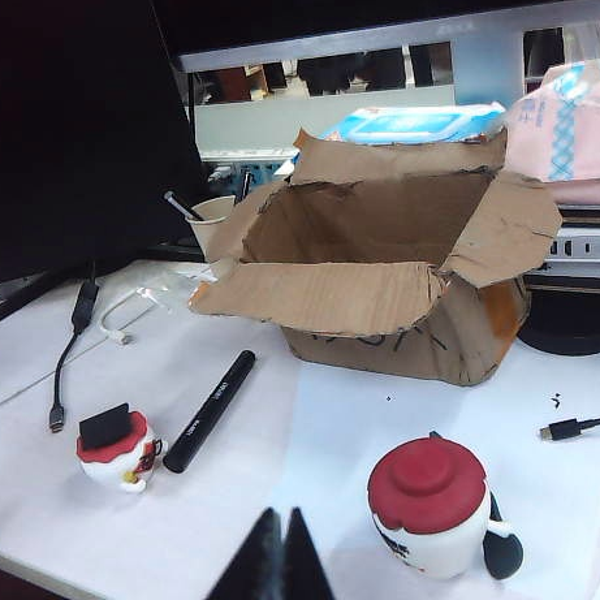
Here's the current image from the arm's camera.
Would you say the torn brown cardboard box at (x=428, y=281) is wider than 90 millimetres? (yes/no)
Yes

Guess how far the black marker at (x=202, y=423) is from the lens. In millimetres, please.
482 millimetres

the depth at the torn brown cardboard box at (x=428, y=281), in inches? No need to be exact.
15 inches

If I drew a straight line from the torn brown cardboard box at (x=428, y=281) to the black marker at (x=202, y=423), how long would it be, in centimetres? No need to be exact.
23 centimetres

